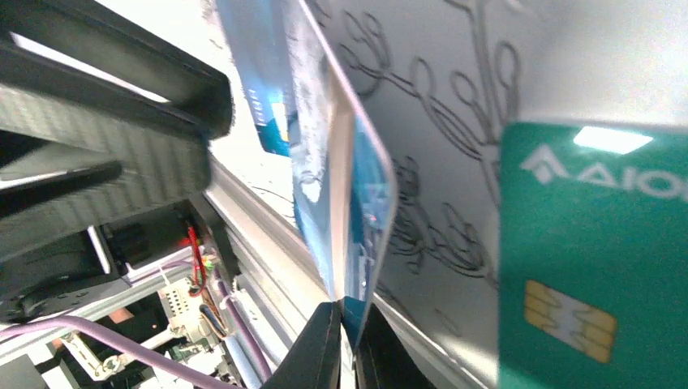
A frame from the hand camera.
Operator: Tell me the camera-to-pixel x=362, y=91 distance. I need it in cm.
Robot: 6.3
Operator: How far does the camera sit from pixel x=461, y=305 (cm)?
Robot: 6.4
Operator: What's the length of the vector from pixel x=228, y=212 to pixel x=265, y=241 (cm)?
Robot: 5.1
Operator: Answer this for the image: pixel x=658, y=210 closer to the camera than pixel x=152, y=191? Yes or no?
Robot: yes
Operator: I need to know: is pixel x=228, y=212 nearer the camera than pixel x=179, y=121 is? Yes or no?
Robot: no
